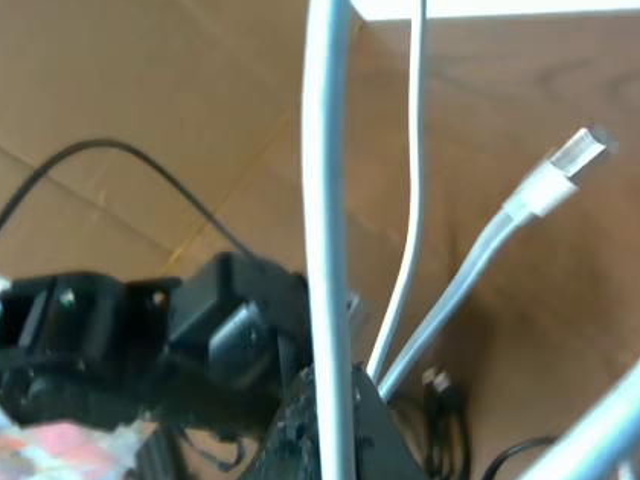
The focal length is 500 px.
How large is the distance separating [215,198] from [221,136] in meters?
0.128

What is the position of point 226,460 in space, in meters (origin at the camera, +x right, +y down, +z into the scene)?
(-0.110, 0.261, 0.588)

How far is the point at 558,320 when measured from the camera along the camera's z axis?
0.402m

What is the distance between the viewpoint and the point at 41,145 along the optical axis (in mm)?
840

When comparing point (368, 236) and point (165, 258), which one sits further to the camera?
point (165, 258)

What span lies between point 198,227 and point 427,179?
557 millimetres

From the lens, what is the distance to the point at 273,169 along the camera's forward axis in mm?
921

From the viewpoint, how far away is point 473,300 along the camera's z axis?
469mm

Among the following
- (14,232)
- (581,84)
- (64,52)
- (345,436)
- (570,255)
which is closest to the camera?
(345,436)

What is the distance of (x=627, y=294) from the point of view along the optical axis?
1.232 ft

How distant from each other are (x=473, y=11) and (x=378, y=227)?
0.372 meters

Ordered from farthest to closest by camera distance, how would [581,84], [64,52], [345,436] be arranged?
[64,52] > [581,84] > [345,436]

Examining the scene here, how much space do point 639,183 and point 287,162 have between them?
0.591m

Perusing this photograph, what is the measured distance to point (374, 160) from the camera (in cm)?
70.6

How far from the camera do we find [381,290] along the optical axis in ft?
1.836

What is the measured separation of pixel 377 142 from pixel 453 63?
0.155m

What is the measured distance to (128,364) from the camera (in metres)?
0.280

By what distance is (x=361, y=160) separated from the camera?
729mm

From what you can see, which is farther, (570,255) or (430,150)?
(430,150)

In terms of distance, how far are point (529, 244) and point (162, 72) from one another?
0.702m

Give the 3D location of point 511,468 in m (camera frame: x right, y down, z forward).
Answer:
(0.142, 0.170, 0.367)

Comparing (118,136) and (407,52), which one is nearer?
(407,52)

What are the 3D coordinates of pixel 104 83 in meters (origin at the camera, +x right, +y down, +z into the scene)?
(-0.370, -0.270, 0.843)
